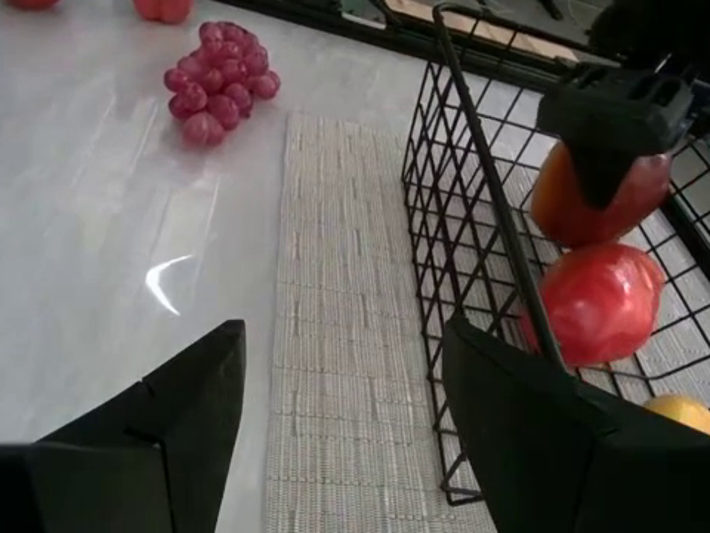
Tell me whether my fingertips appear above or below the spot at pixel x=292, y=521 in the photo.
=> Above.
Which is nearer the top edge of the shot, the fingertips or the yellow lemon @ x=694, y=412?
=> The fingertips.
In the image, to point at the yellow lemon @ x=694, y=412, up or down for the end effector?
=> Down.
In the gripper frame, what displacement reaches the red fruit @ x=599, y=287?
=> Right by 14.9 cm, then down by 4.7 cm, then forward by 14.6 cm.
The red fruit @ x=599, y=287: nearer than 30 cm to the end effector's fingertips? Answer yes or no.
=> Yes.
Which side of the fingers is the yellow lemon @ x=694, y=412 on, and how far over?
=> Right by 17.7 cm.
